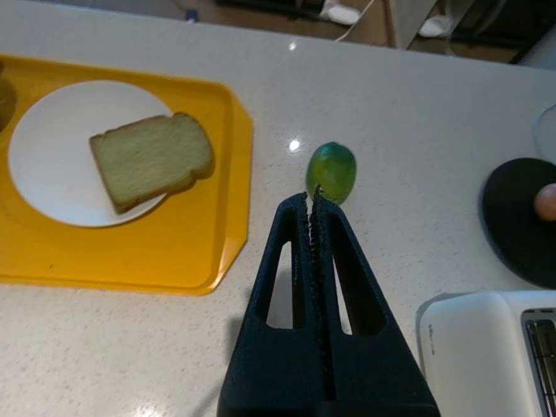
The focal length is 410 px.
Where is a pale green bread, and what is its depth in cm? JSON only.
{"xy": [153, 154], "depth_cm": 48.4}
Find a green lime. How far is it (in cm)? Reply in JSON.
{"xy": [333, 163], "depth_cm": 49.7}
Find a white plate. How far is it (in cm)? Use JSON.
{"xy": [91, 106], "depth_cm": 51.7}
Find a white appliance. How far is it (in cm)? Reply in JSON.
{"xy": [527, 366], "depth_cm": 33.9}
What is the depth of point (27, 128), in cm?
48.8
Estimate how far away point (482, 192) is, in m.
0.59
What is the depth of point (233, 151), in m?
0.51
